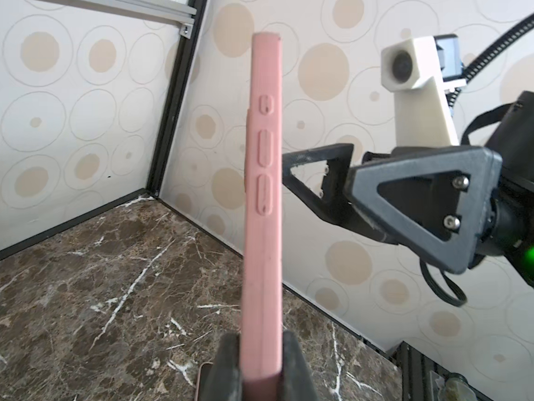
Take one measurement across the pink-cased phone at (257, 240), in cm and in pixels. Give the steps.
Physical size ≈ 1.0 cm
Opposite edges: (244, 240), (281, 240)
Apparent size = 281 - 244 = 37 px
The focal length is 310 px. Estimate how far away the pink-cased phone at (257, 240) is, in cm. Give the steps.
Distance = focal length · physical size / apparent size = 310 · 1.0 / 37 = 8.4 cm
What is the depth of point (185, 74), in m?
0.755
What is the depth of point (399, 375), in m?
0.622
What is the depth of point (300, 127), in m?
0.691
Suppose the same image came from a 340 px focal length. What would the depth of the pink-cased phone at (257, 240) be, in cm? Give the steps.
Distance = focal length · physical size / apparent size = 340 · 1.0 / 37 = 9.2 cm
